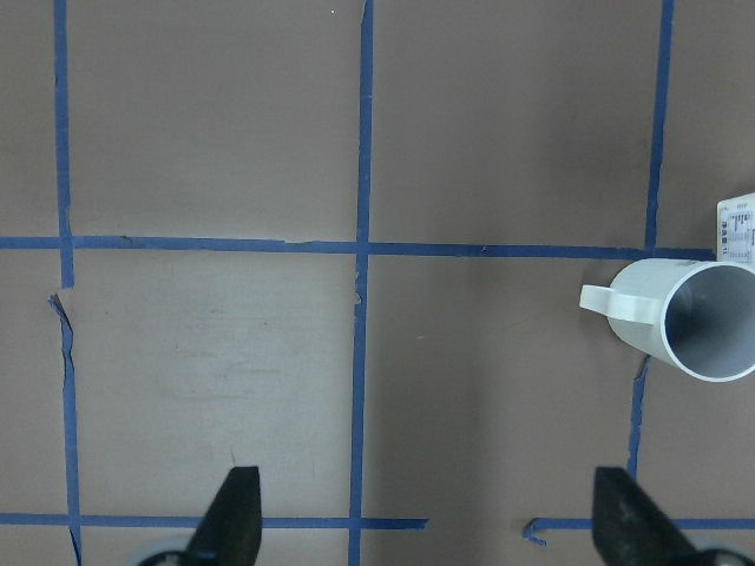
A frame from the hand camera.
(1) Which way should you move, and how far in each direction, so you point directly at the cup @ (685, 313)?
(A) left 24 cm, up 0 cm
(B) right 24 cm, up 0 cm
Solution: (B)
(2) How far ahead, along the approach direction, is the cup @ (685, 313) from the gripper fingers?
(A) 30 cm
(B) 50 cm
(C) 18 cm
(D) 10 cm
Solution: (A)
